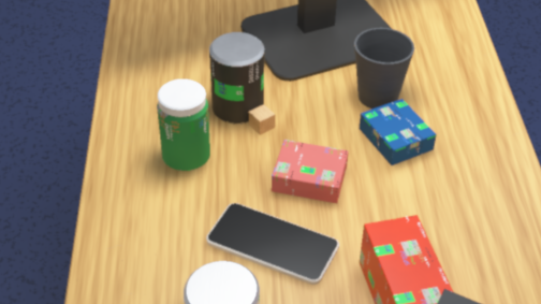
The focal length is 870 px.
Estimate the distance between the camera and the phone located at (x=274, y=243). A rough figure will do. Don't use digits.
=> One hundred five centimetres
Camera distance of the can located at (x=236, y=76)? A rough figure will do. Don't use digits.
=> One hundred fifteen centimetres
What's the additional depth of point (x=41, y=81) compared with point (x=171, y=155)? A rough figure will do. Don't use digits.
=> One hundred twenty centimetres
Report the depth value at the cube located at (x=262, y=119). A rough figure will do. Don't use digits.
=> One hundred eighteen centimetres
